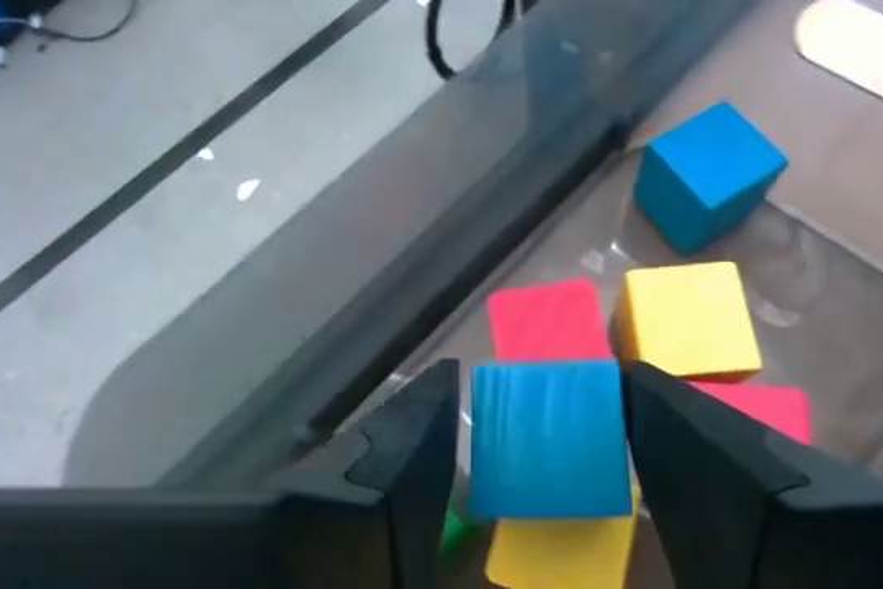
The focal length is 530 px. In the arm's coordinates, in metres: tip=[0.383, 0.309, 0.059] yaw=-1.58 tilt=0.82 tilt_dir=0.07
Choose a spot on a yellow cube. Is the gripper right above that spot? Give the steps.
Yellow cube: pixel (682, 316)
Spot straight below the gripper: (542, 392)
Error right in the image ≈ 0.037 m
Error up in the image ≈ 0.025 m
Image right, in the arm's axes = (cos(yaw), sin(yaw)) = (cos(-1.58), sin(-1.58)) = (-0.009, -1.000)
Image up, in the arm's axes = (-sin(yaw), cos(yaw)) = (1.000, -0.009)
Move = error right × image right + error up × image up = 0.037 × (-0.009, -1.000) + 0.025 × (1.000, -0.009) = (0.025, -0.037) m
Target = tip + move = (0.383, 0.309) + (0.025, -0.037) = (0.408, 0.272) m
Distance to move = √(0.025² + (-0.037)²) = 0.045 m
Lined up (within 0.02 m)? 0.045 ≥ 0.02, so no
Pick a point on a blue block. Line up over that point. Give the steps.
Blue block: pixel (548, 439)
Spot straight below the gripper: (542, 392)
Error right in the image ≈ 0.000 m
Error up in the image ≈ -0.010 m
Image right, in the arm's axes = (cos(yaw), sin(yaw)) = (cos(-1.58), sin(-1.58)) = (-0.009, -1.000)
Image up, in the arm's axes = (-sin(yaw), cos(yaw)) = (1.000, -0.009)
Move = error right × image right + error up × image up = 0.000 × (-0.009, -1.000) + (-0.010) × (1.000, -0.009) = (-0.010, 0.000) m
Target = tip + move = (0.383, 0.309) + (-0.010, 0.000) = (0.373, 0.309) m
Distance to move = √((-0.010)² + 0.000²) = 0.010 m
Lined up to begin with (within 0.02 m)? 0.010 < 0.02, so yes
